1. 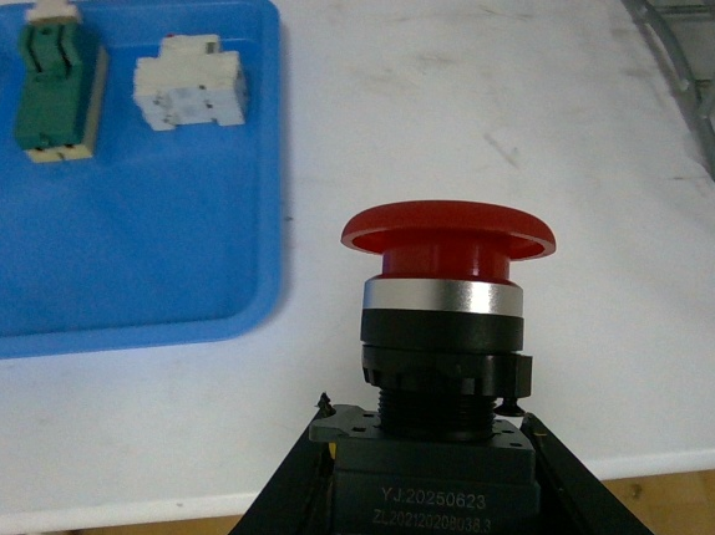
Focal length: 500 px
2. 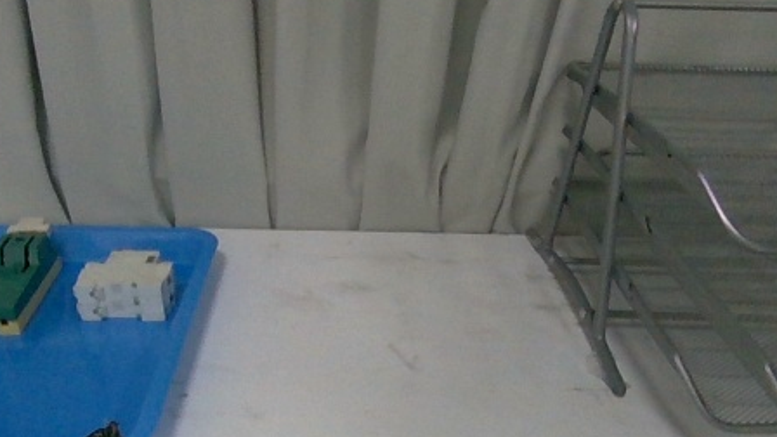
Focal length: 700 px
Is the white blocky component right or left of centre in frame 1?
left
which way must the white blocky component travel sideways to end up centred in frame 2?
right
